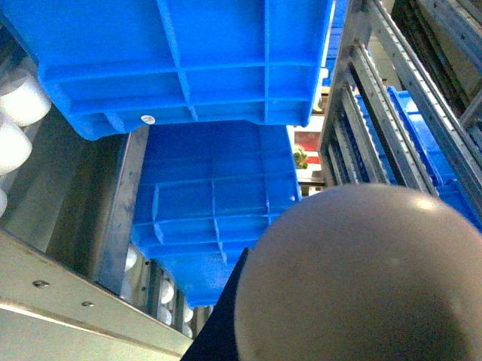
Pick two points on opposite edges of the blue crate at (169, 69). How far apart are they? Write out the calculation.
Actual size ≈ 15.6 cm
Edges: (39, 69), (318, 69)
Size in the image = 318 - 39 = 279 px
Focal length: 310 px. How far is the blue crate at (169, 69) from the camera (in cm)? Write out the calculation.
Distance = focal length × actual size / size in the image = 310 × 15.6 / 279 = 17.3 cm
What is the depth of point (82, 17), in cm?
14.7
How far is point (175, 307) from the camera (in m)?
0.447
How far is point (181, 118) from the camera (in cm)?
21.0
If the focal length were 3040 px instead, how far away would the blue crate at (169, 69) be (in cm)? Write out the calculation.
Distance = focal length × actual size / size in the image = 3040 × 15.6 / 279 = 170.0 cm
